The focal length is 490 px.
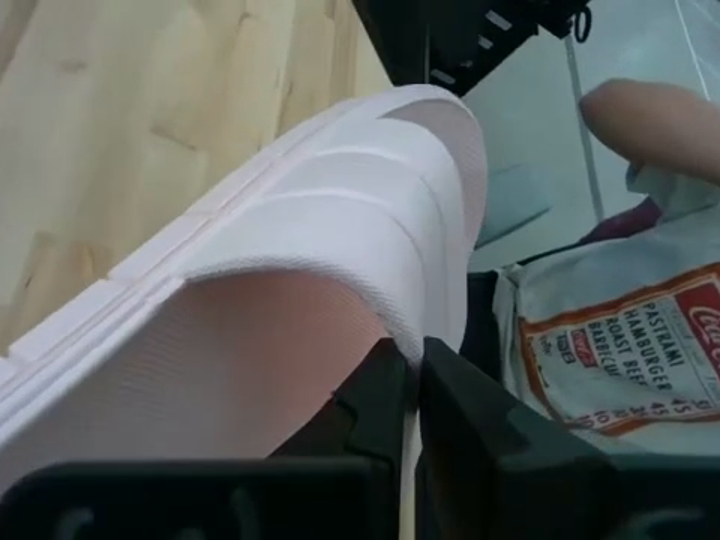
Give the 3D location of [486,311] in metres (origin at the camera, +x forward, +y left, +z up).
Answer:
(0.785, -0.205, -0.067)

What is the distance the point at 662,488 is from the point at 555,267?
72.9cm

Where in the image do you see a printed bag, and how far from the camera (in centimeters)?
(659,354), 58.5 centimeters

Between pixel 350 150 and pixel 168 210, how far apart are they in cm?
23.6

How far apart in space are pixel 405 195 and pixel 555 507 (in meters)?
0.10

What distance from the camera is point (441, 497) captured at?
0.08m

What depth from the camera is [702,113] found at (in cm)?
46.5

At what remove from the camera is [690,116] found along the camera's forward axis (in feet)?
1.53

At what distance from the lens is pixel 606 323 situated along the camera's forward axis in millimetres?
631

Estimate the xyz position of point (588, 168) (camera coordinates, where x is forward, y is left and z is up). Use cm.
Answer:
(175.2, -82.9, 36.7)

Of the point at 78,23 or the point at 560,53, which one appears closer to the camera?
the point at 78,23

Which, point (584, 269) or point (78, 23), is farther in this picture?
point (584, 269)

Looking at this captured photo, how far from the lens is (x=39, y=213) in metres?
0.29

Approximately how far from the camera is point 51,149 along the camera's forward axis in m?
0.31

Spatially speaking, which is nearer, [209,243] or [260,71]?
[209,243]

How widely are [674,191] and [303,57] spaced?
0.46 m

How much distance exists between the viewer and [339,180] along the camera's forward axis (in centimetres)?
12.8

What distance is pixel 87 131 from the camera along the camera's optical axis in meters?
0.33
